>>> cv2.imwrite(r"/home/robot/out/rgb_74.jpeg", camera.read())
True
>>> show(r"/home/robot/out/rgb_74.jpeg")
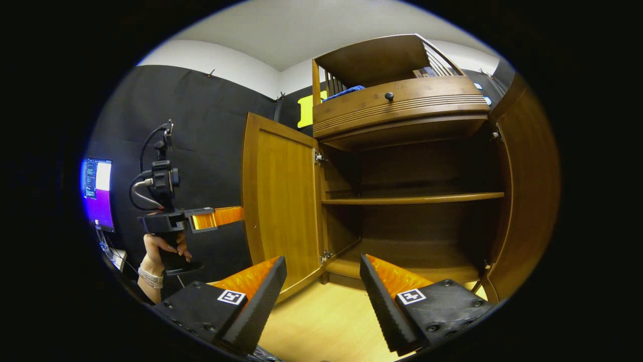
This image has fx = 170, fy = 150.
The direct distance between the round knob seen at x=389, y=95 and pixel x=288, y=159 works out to thirty-five centimetres.
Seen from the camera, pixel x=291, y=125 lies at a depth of one hundred eighteen centimetres.
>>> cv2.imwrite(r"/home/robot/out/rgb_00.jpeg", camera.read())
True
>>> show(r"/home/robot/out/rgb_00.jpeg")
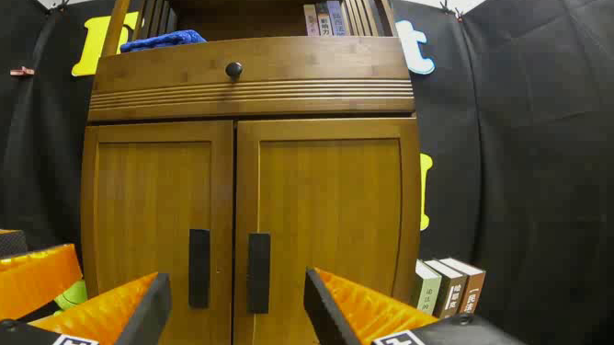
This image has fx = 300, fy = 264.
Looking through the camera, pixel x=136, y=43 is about forty-nine centimetres away.
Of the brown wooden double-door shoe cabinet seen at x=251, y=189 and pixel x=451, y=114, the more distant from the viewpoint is pixel x=451, y=114.
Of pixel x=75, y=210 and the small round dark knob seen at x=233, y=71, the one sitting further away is pixel x=75, y=210.
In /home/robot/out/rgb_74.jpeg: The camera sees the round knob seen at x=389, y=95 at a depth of thirty-six centimetres.
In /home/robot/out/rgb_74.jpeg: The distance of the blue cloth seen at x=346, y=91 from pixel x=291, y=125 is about seventy-six centimetres.
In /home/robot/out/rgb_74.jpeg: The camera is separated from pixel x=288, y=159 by forty-two centimetres.
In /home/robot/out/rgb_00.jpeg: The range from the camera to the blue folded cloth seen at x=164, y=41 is forty-nine centimetres.
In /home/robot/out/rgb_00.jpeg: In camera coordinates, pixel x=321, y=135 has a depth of forty-five centimetres.
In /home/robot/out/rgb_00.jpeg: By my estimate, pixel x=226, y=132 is forty-four centimetres from the camera.
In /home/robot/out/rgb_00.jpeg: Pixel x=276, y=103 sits forty-five centimetres from the camera.
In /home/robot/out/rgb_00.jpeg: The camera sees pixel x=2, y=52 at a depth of fifty-four centimetres.
